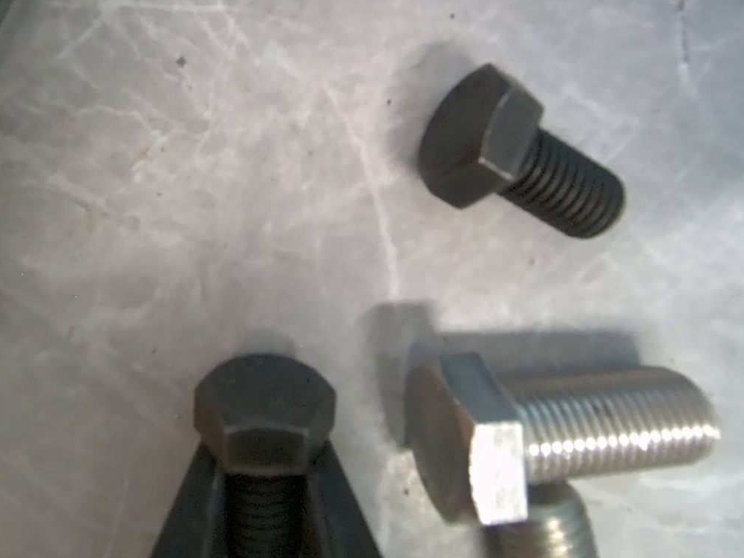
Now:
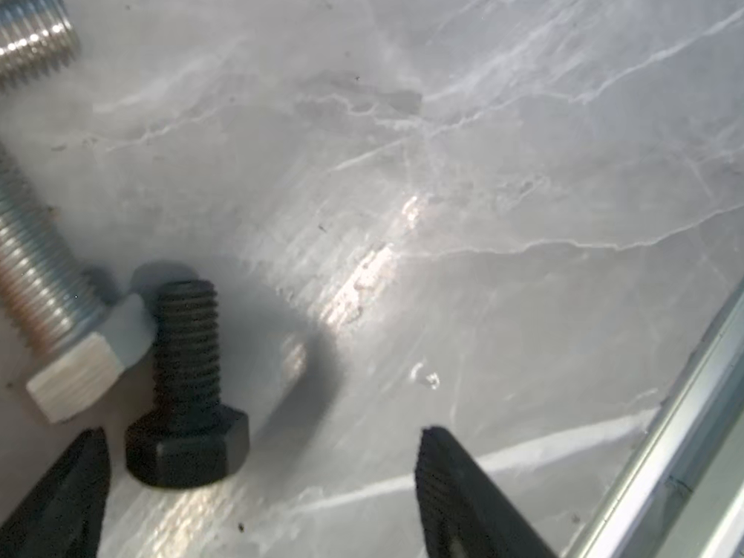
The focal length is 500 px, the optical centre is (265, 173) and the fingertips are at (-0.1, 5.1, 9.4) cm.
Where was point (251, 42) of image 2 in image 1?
out of view
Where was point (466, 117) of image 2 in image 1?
out of view
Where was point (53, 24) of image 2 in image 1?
[695, 424]
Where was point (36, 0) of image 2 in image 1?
[676, 390]
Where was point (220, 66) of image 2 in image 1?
out of view
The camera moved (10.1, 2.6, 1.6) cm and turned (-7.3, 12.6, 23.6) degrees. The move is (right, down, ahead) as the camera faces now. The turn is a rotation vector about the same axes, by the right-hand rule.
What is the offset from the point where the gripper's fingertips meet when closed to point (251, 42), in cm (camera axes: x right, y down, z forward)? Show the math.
In image 1: out of view, so can't triangulate
Estimated depth ~ 11.2 cm
Right of the camera ~ -0.3 cm
Down from the camera ~ -2.7 cm
Offset = (right, down, depth) - fingertips = (-0.3, -2.7, 11.2) - (-0.1, 5.1, 9.4) = (-0.2, -7.8, 1.8) cm
Would closing now pinch that exact spot? no
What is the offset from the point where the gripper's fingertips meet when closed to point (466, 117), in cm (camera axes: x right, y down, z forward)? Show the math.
In image 1: out of view, so can't triangulate
Estimated depth ~ 12.6 cm
Right of the camera = (x - centre x) * depth / focal length = (466 - 265) * 12.6 / 500 = 5.1 cm
Down from the camera = (y - centre y) * depth / focal length = (117 - 173) * 12.6 / 500 = -1.4 cm
Offset = (right, down, depth) - fingertips = (5.1, -1.4, 12.6) - (-0.1, 5.1, 9.4) = (5.2, -6.5, 3.2) cm
Would closing now pinch that exact spot? no
